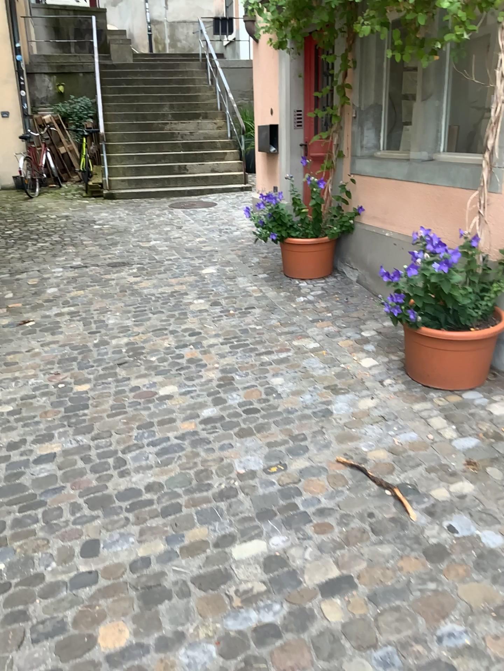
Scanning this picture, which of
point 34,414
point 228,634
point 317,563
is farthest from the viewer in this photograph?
point 34,414

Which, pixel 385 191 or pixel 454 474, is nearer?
pixel 454 474

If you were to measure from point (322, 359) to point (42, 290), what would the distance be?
99.1 inches

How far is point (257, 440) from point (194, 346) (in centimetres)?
111

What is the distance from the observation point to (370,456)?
97.8 inches

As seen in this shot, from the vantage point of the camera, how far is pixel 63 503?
7.43 ft

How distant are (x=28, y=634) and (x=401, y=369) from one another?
7.47ft

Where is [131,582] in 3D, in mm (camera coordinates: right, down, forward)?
(-405, 861, 1896)

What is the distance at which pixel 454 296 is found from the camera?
271 cm

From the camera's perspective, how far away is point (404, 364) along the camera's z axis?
322 centimetres

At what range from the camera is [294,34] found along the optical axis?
420 centimetres

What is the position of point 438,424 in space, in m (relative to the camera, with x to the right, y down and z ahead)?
(0.90, 0.46, 2.69)

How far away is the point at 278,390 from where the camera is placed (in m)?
3.03

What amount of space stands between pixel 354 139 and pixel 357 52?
653 millimetres

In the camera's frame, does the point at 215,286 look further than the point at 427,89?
Yes

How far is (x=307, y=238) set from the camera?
4477 millimetres

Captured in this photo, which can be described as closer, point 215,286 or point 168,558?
point 168,558

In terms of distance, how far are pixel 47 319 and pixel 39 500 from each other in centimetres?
200

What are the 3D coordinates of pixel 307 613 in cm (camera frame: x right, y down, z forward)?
(18, 90, 176)

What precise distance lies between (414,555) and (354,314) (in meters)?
2.22

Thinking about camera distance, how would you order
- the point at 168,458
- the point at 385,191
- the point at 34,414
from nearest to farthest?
1. the point at 168,458
2. the point at 34,414
3. the point at 385,191

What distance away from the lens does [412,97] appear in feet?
13.7

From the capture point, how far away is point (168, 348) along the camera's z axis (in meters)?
3.55
